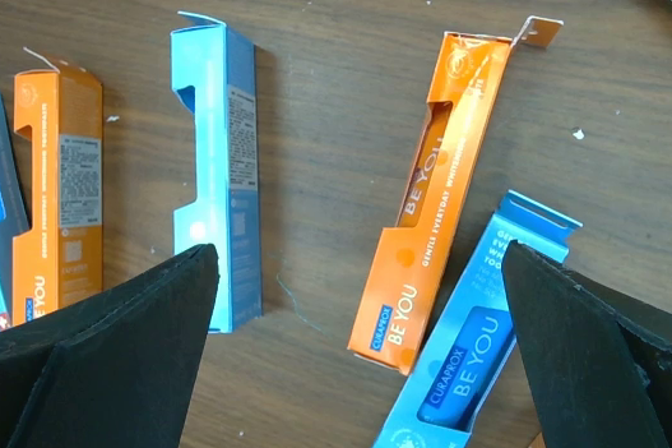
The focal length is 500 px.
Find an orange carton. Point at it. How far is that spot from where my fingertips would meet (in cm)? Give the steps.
Where the fingertips would meet: pixel (358, 254), depth ~ 14.9 cm
Orange carton: pixel (413, 249), depth ~ 23.1 cm
Ahead = object depth - fingertip depth = 23.1 - 14.9 = 8.2 cm
Right of the fingertips ~ 2.5 cm
Down from the fingertips ~ 0.7 cm
Total distance = sqrt(ahead**2 + right**2 + down**2) = sqrt(8.2**2 + 2.5**2 + 0.7**2) = 8.6 cm
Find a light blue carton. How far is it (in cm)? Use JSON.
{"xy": [422, 440], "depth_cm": 23.3}
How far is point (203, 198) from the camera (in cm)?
25.8
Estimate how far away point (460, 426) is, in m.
0.24
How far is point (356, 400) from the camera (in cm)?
27.6
